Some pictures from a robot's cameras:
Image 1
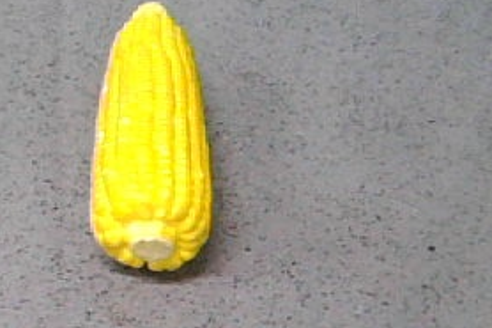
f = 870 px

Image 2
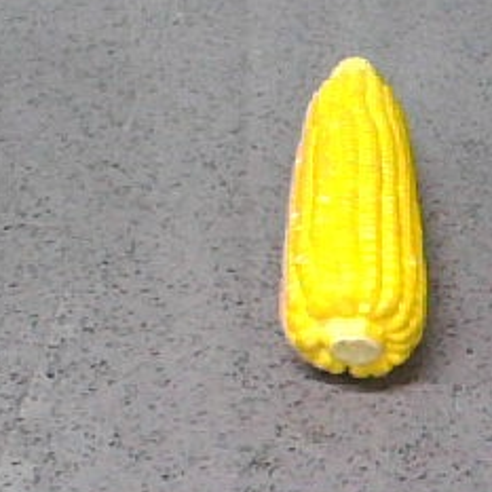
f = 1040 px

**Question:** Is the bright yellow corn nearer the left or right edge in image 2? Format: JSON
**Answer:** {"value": "right"}

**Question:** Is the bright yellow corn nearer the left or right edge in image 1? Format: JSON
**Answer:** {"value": "left"}

